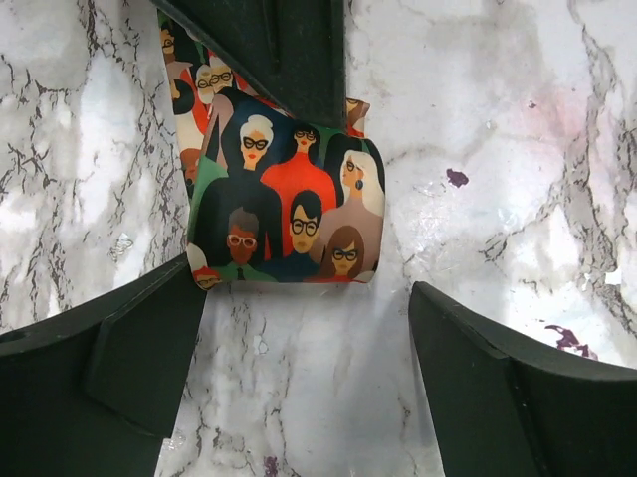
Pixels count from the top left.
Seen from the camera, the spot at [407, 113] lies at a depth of 170 millimetres.
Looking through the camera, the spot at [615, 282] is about 160 millimetres away.
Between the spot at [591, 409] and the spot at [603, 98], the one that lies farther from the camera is the spot at [603, 98].
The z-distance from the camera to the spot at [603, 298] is 159 millimetres.
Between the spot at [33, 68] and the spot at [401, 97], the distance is 162 millimetres.
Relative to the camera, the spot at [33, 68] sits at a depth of 169 millimetres.
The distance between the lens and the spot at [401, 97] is 171 millimetres.
